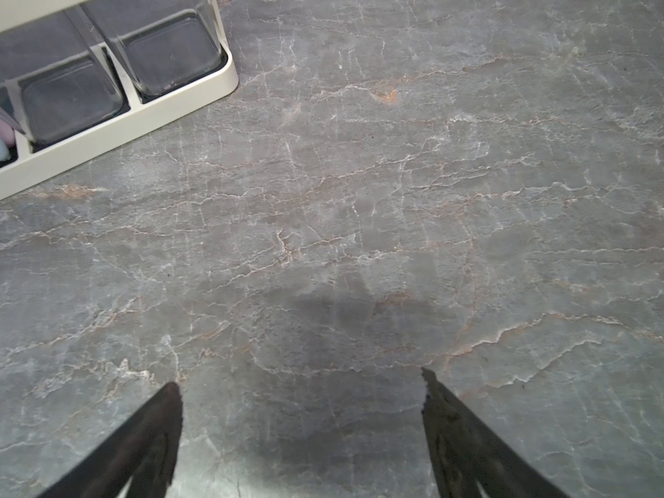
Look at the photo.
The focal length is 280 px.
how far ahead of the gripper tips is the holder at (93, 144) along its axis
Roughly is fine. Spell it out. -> Fourteen centimetres
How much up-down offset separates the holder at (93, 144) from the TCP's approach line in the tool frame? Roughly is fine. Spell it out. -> Six centimetres up
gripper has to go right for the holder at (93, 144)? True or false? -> False
